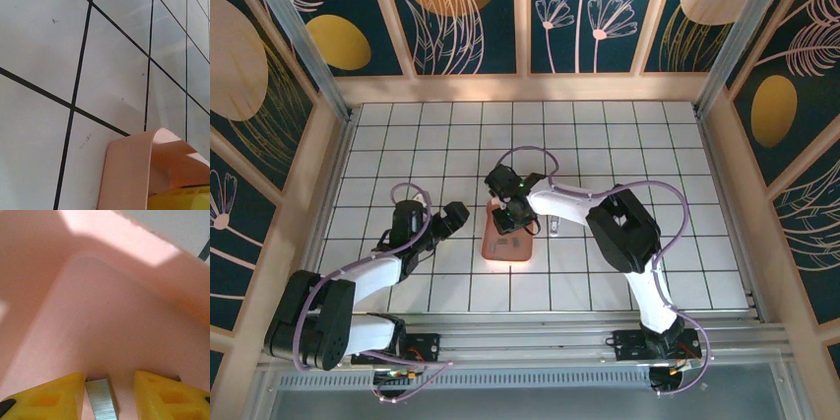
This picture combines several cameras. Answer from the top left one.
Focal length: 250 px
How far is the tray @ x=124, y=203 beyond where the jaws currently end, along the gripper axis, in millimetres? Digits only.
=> 52
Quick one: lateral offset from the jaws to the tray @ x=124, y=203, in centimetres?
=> right 3.2
